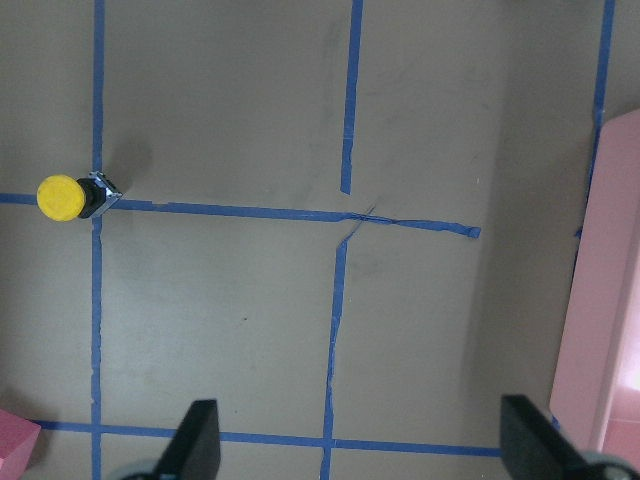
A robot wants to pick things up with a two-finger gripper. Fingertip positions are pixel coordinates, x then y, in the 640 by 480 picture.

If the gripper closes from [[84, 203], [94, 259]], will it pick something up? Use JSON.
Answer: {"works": false, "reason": "finger_hits_object"}

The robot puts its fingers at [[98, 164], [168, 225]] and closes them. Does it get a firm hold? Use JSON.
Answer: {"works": false, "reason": "slips"}

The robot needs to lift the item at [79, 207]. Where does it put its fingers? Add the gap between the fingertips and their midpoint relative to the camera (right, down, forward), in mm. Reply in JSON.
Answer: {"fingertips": [[39, 170], [113, 226]], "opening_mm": 78, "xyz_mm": [-214, -33, 397]}

